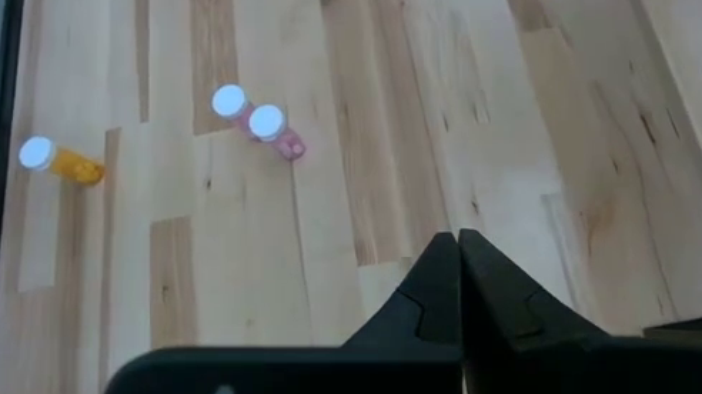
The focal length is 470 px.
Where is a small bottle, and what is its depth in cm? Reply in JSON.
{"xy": [268, 127], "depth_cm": 34.9}
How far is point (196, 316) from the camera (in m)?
0.374
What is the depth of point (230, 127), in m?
0.423
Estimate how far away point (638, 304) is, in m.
0.339
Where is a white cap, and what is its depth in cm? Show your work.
Pixel: (37, 150)
Edge pixels: (30, 168), (45, 137)
Size in the image = sqrt((45 - 30)^2 + (168 - 137)^2) = 34 px
Actual size ≈ 2.6 cm
Depth = focal length * actual size / size in the image = 470 * 2.6 / 34 = 35.9 cm
